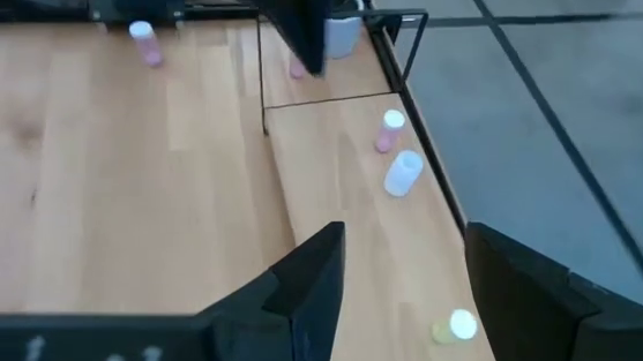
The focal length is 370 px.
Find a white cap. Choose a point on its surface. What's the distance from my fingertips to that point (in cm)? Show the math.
Where the fingertips would meet: at (403, 235), depth ≈ 10.9 cm
White cap: at (463, 322), depth ≈ 34.8 cm
Ahead = object depth - fingertip depth = 34.8 - 10.9 = 23.9 cm
Right of the fingertips ≈ 8.0 cm
Down from the fingertips ≈ 12.2 cm
Distance = √(ahead² + right² + down²) = √(23.9² + 8.0² + 12.2²) = 28.0 cm
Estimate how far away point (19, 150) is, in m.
0.45
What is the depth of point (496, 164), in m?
1.73
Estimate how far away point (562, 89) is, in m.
2.10
